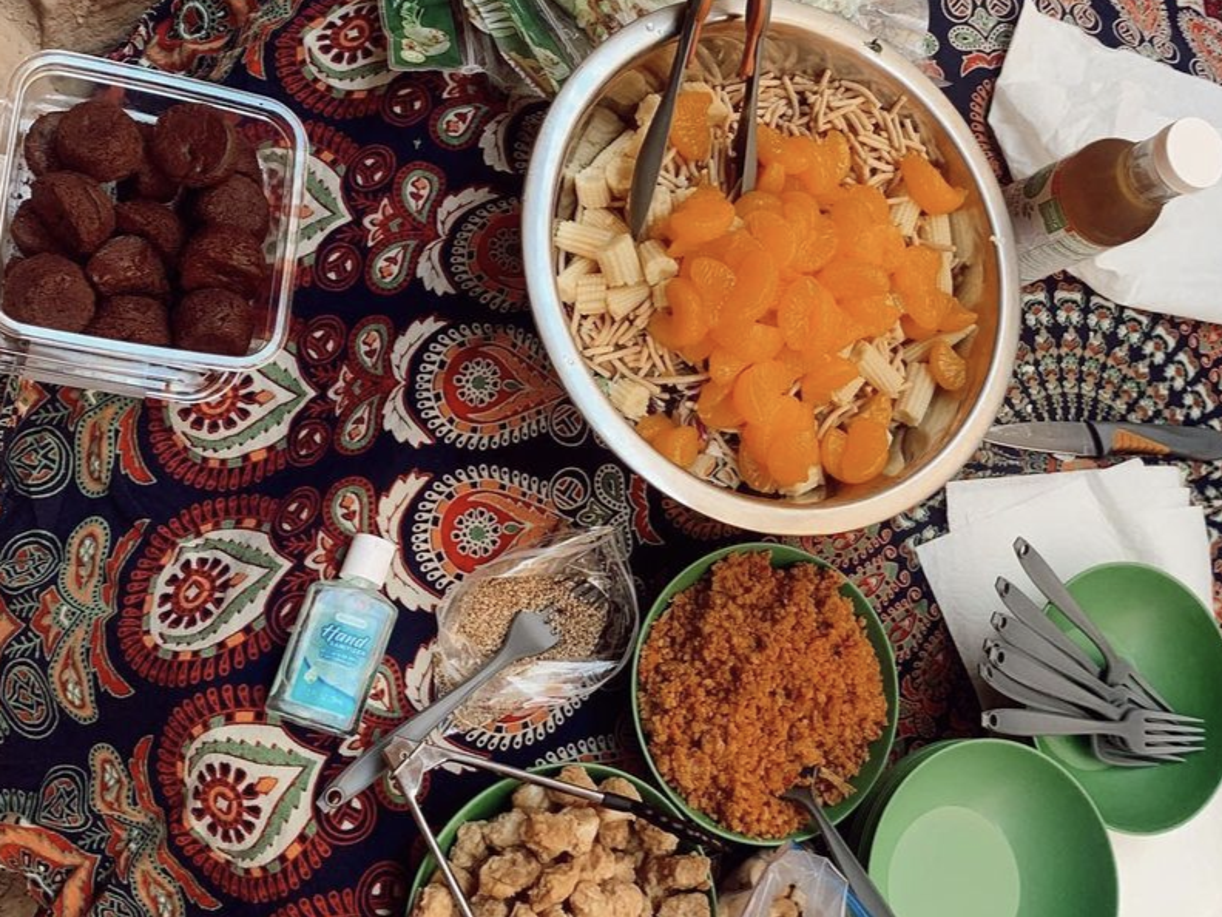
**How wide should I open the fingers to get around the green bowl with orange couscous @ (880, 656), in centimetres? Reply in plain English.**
In reality, the green bowl with orange couscous @ (880, 656) is 15.3 centimeters wide.

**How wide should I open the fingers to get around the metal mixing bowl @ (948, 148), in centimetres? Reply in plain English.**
In reality, the metal mixing bowl @ (948, 148) is 27.3 centimeters wide.

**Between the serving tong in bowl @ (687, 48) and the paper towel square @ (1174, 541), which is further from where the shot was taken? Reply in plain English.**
Comparing the paper towel square @ (1174, 541) with the serving tong in bowl @ (687, 48), the object at greater depth is the paper towel square.

